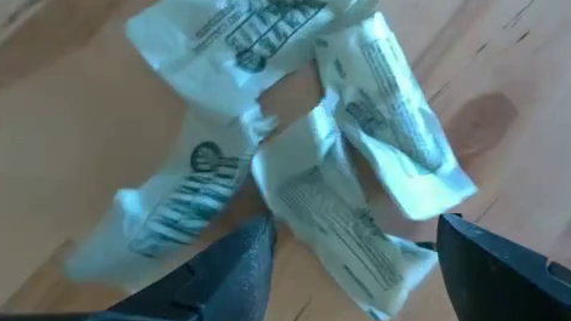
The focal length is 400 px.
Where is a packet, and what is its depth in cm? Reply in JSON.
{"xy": [377, 263], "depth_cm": 10.8}
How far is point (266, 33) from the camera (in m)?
0.10
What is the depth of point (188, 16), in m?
0.10
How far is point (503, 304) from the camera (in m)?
0.07
